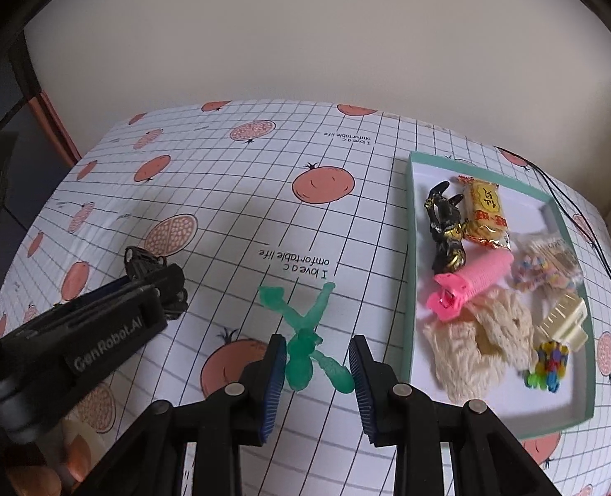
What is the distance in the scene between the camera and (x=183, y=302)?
0.16 m

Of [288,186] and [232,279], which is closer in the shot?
[232,279]

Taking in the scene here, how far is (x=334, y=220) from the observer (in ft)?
0.83

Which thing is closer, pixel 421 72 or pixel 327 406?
pixel 327 406

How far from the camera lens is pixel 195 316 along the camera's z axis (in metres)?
0.21

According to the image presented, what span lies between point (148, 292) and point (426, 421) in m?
0.10

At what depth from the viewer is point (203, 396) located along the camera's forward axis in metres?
0.17

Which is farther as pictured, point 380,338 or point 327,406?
point 380,338

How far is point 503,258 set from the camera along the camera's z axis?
18.1 centimetres

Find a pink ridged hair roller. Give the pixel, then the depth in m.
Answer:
[471,282], 0.162 m

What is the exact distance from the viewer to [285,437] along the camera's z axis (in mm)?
148

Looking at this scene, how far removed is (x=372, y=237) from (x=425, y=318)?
9.1cm

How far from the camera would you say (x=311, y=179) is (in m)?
0.29

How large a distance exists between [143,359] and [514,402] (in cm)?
34.1

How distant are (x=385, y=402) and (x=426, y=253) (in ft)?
0.59

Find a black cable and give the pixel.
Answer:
(573, 218)

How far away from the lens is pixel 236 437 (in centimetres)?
5.8

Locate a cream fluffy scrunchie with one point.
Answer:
[476,343]

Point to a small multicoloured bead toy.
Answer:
(549, 365)

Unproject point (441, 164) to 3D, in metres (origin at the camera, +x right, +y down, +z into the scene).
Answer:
(0.162, -0.105, 0.266)

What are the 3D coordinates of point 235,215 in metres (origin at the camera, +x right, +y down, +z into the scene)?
(-0.076, -0.036, 0.269)
